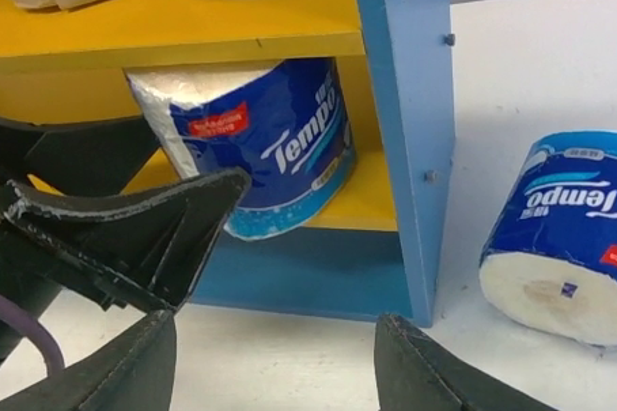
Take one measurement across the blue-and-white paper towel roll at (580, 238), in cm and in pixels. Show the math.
Real span ~ 13.8 cm
Edge pixels: (554, 332), (611, 132)
Span in pixels = sqrt((611 - 554)**2 + (332 - 132)**2) = 208 px
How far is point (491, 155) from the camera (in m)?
0.53
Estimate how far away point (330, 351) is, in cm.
46.5
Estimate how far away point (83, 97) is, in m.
0.49
